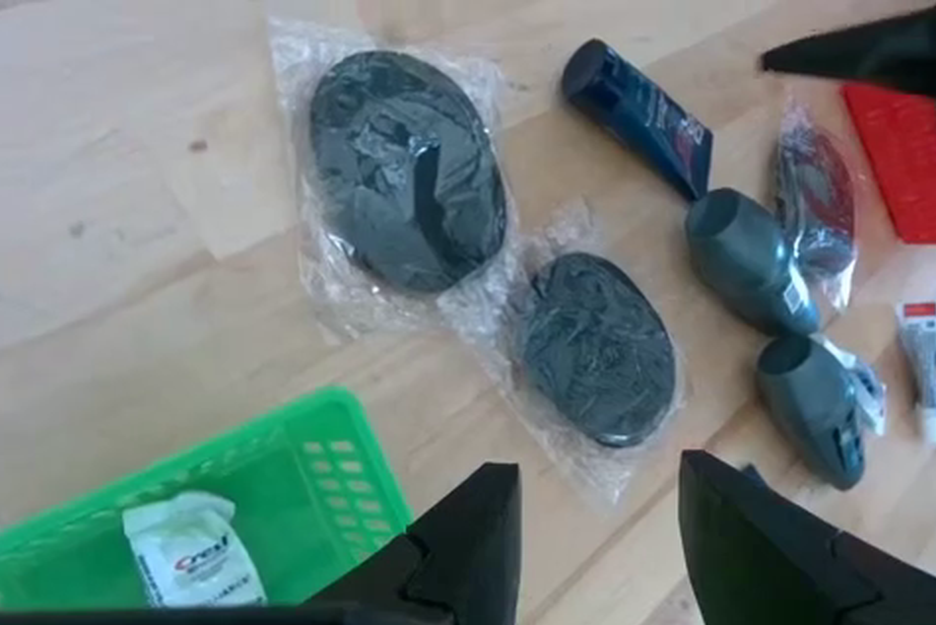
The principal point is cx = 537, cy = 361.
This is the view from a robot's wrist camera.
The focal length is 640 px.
Prompt: With the camera at the origin and axes x right, y down, z forward, what are the coordinates of the round dark grey disc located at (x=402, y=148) in centimetres?
Response: (-5.3, -8.4, 25.2)

